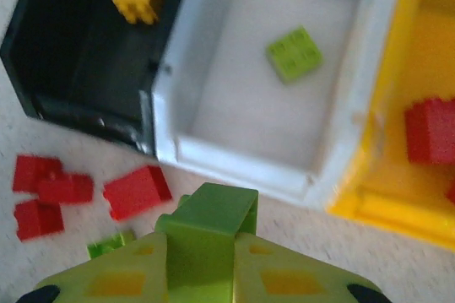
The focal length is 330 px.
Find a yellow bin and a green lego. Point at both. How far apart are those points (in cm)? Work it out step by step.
Yellow bin: pixel (406, 207), depth ≈ 19.5 cm
Green lego: pixel (295, 55), depth ≈ 24.5 cm
Gap across the image ≈ 11.4 cm
Depth gap = 24.5 - 19.5 = 5.0 cm
Straight-line distance = sqrt(gap across the image^2 + depth gap^2) = sqrt(11.4^2 + 5.0^2) = 12.4 cm
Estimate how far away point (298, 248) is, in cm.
24.6
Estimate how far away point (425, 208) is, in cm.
19.3
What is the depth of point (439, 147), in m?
0.204
